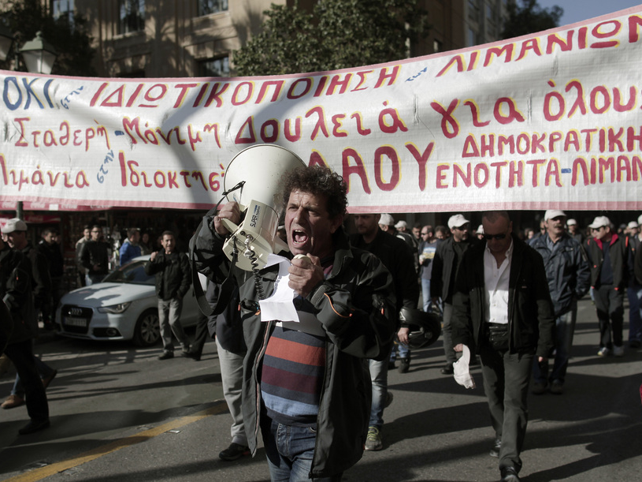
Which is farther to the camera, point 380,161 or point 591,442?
point 591,442

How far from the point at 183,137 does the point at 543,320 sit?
2857 millimetres

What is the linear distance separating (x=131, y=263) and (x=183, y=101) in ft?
23.9

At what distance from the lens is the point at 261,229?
235cm

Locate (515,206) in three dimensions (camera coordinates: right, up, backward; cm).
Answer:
(102, 18, -304)

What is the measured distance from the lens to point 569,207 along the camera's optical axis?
297 cm

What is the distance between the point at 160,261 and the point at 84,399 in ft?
8.77

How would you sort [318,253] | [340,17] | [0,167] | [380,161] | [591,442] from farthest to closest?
1. [340,17]
2. [591,442]
3. [0,167]
4. [380,161]
5. [318,253]

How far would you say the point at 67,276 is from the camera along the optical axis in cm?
1434

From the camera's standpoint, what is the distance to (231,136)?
142 inches

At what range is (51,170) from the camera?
3.97 meters

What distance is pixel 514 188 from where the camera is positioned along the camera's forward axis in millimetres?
3063

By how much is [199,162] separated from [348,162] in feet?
3.16

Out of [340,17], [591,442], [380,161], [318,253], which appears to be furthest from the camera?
[340,17]

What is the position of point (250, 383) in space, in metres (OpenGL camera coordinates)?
(-0.31, -0.61, -2.51)

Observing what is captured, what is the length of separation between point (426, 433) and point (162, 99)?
11.3ft

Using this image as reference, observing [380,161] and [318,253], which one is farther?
[380,161]

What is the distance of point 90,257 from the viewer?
12.3 m

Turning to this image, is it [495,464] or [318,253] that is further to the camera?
[495,464]

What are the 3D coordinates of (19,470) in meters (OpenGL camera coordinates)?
(-2.22, -1.69, -4.30)

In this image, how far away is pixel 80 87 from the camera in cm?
397

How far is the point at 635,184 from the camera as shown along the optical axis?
2811mm

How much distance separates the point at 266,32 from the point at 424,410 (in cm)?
1353
